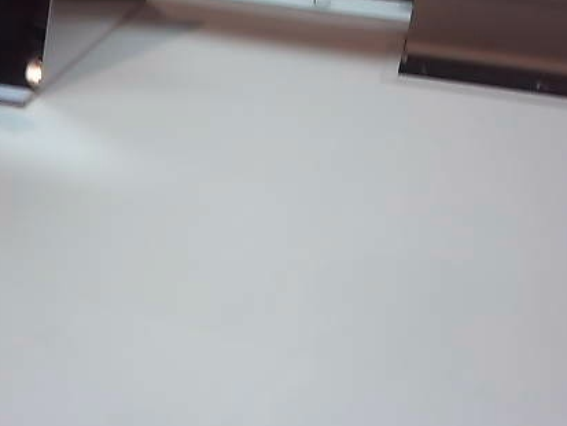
From the lens, the spot at x=468, y=279 is about 0.33 m away.
The spot at x=547, y=379 lies at roughly 0.28 m from the camera.
In camera coordinates, the spot at x=324, y=292 has a depth of 0.32 m.
